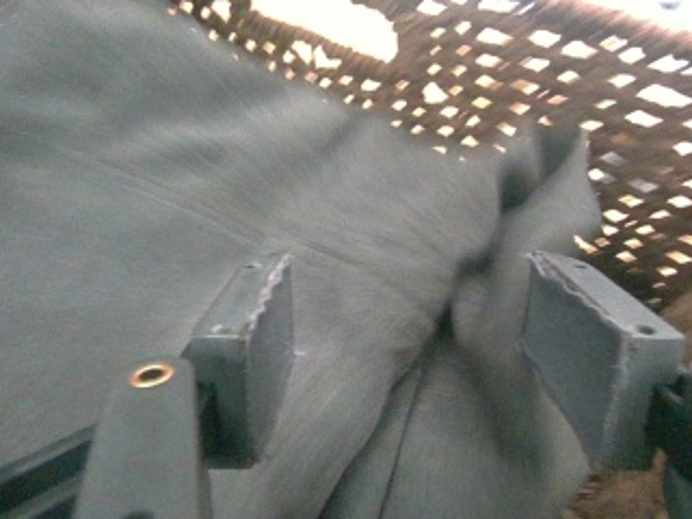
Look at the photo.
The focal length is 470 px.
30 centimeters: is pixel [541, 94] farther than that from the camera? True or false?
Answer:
False.
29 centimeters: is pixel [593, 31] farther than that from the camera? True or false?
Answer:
False.
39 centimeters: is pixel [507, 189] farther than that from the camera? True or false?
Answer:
False.
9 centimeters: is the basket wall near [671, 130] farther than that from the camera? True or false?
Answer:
True.
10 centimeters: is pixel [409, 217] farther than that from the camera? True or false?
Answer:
True.
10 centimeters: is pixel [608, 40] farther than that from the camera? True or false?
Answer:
True.
